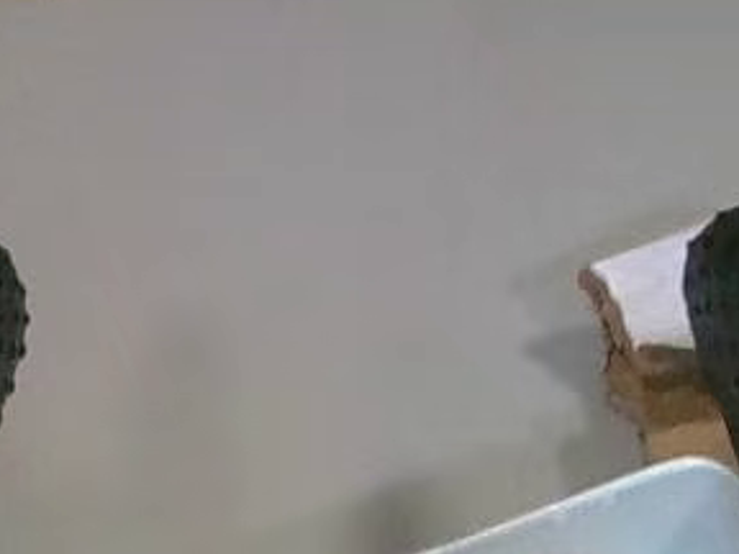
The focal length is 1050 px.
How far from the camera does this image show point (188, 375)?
0.932ft

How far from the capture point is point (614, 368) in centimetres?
24.3

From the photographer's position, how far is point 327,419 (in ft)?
0.872

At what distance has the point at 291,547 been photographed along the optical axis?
9.39 inches

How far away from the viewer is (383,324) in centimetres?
28.9

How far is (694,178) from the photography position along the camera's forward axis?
324mm

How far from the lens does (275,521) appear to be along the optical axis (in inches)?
9.62

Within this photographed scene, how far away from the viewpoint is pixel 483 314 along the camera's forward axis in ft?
0.941

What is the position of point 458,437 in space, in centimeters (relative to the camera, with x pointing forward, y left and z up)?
(25.6, -2.1, -3.8)

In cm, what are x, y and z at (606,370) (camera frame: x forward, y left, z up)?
(24.5, -5.3, -2.1)

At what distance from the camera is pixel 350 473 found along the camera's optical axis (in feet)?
0.828
